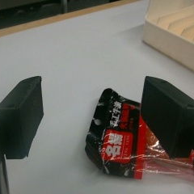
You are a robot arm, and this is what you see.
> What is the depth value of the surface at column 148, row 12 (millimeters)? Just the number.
366
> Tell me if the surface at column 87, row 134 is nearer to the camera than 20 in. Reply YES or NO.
YES
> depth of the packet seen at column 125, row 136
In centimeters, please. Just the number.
21.5
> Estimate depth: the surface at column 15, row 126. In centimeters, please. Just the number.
7.2
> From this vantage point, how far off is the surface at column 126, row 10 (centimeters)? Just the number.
53.0
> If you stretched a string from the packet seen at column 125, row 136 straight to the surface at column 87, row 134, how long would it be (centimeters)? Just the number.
4.5
